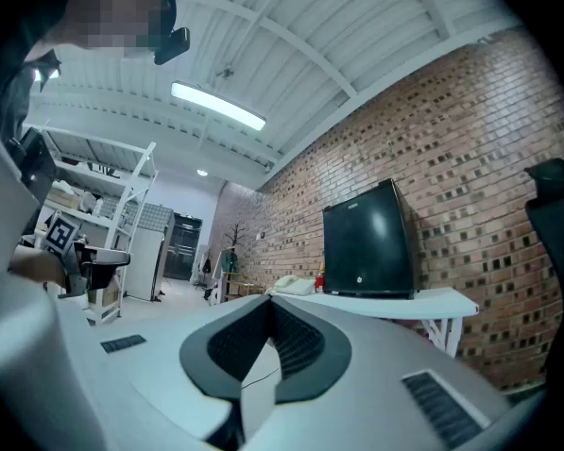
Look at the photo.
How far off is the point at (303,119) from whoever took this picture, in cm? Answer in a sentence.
The z-distance from the camera to the point at (303,119) is 182.4 centimeters.
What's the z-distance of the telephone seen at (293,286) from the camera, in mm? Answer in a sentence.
Measured from the camera, the telephone seen at (293,286) is 725 millimeters away.
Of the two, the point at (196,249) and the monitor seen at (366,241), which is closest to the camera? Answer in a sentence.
From the camera's viewpoint, the closer of the point at (196,249) and the monitor seen at (366,241) is the monitor seen at (366,241).
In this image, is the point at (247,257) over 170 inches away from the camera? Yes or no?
No.
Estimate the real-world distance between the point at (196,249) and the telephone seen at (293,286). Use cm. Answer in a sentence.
The distance separating the point at (196,249) and the telephone seen at (293,286) is roughly 654.7 centimeters.
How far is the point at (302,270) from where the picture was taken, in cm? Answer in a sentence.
The camera sees the point at (302,270) at a depth of 136.7 centimeters.
